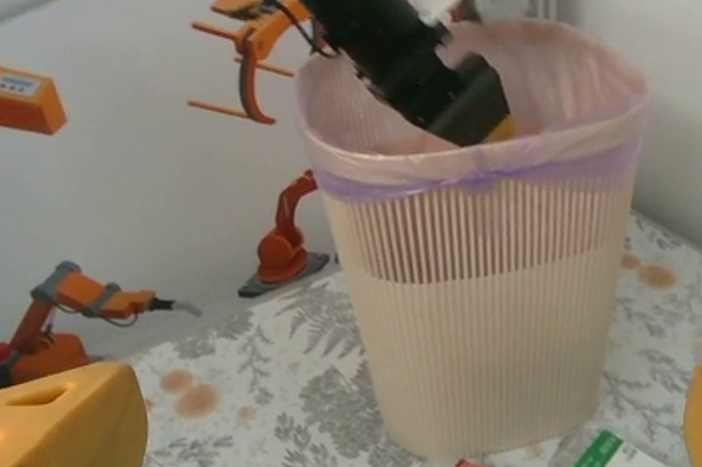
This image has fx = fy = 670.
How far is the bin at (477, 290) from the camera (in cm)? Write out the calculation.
Real size ≈ 21.4 cm
Edges: (344, 270), (632, 200)
Size in pixels = sqrt((632 - 344)^2 + (270 - 200)^2) = 296 px
Distance = focal length * real size / size in pixels = 670 * 21.4 / 296 = 48.4 cm
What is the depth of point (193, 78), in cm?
70.6
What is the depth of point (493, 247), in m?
0.445
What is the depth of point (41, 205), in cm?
67.2
